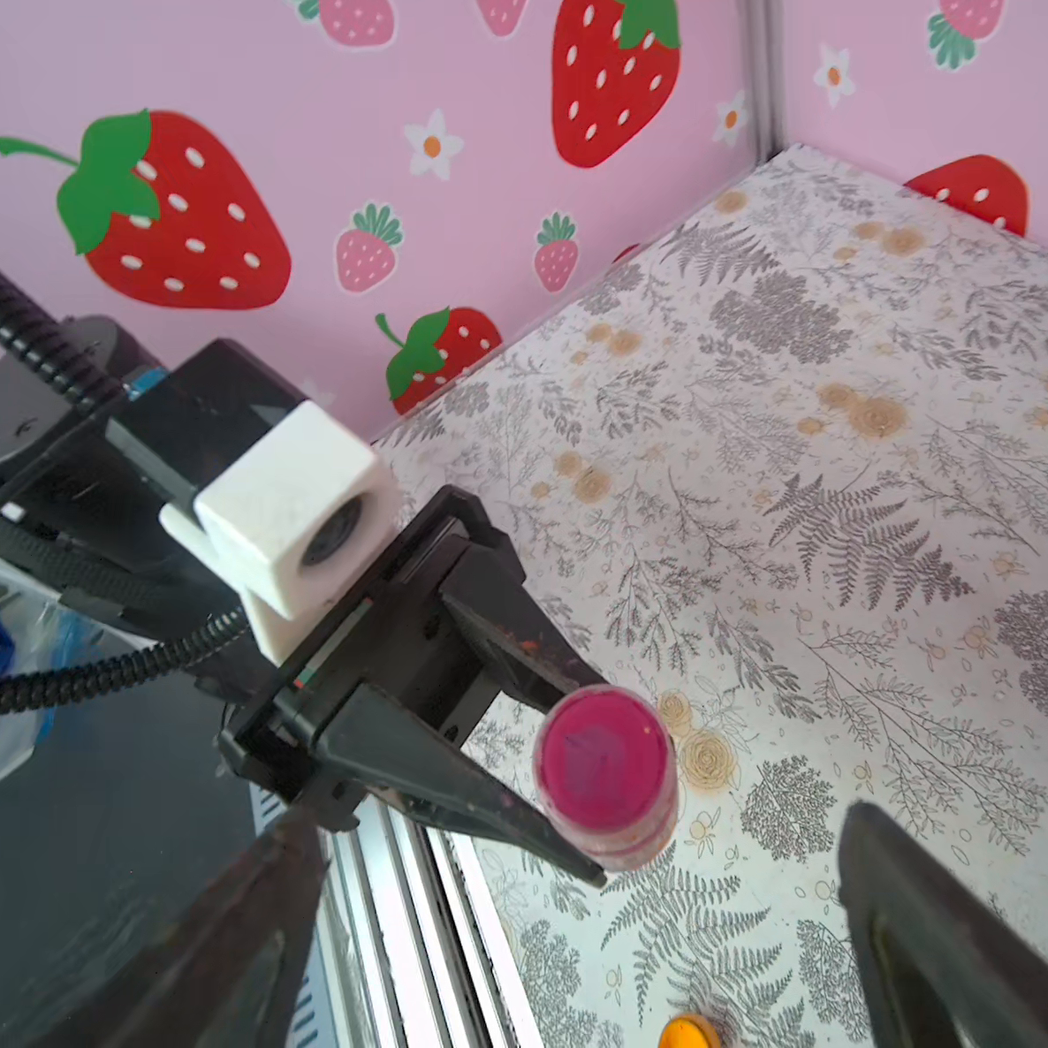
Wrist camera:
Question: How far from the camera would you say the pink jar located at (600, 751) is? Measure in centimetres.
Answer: 13.6cm

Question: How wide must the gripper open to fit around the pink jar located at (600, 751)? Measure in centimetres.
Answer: 3.1cm

